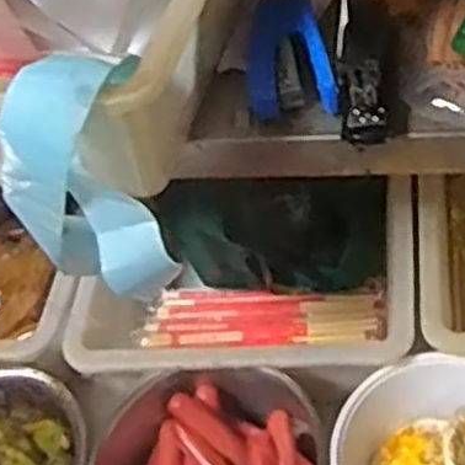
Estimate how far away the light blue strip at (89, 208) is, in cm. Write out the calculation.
Opposite edges: (65, 53), (120, 296)
Real size ~ 14.2 cm
Apparent size = sqrt((120 - 65)**2 + (296 - 53)**2) = 249 px
Focal length ~ 900 px
Depth = focal length * real size / apparent size = 900 * 14.2 / 249 = 51.3 cm
